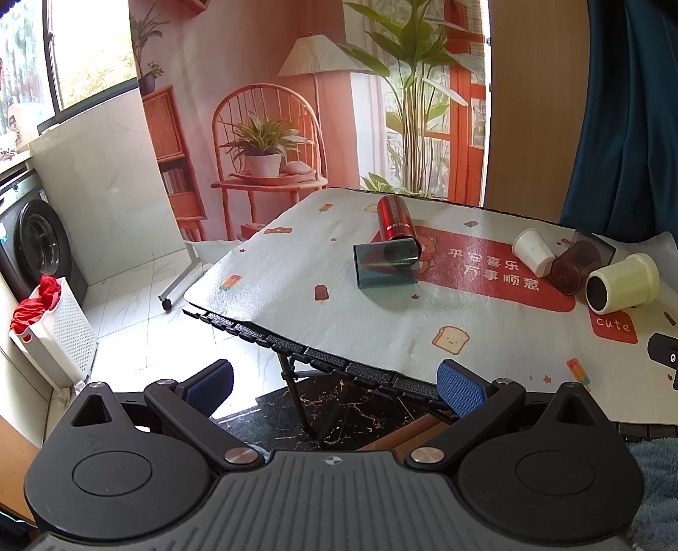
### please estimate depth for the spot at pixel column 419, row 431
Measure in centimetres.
~77.3 centimetres

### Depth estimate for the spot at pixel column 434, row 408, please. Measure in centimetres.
~32.5 centimetres

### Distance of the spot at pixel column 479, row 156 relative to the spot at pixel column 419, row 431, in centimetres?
~79.5 centimetres

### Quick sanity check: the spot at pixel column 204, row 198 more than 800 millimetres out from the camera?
yes

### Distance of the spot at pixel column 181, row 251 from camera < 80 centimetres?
no

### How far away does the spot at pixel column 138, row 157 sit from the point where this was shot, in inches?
~52.7 inches

